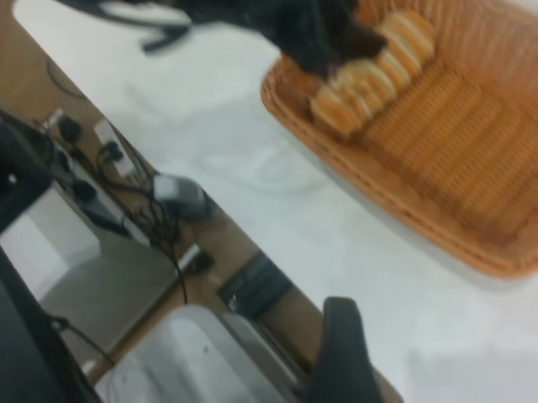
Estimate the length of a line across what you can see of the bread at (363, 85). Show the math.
True size ~ 14.6 cm
Edge pixels: (323, 129), (425, 21)
Apparent size = sqrt((425 - 323)**2 + (129 - 21)**2) = 149 px
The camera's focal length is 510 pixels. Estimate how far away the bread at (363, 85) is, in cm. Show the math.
Depth = focal length * true size / apparent size = 510 * 14.6 / 149 = 50.0 cm
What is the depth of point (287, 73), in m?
0.488
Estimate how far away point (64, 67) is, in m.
0.701
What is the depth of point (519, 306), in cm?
44.7
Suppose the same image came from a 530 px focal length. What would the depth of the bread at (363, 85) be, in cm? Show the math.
Depth = focal length * true size / apparent size = 530 * 14.6 / 149 = 51.9 cm
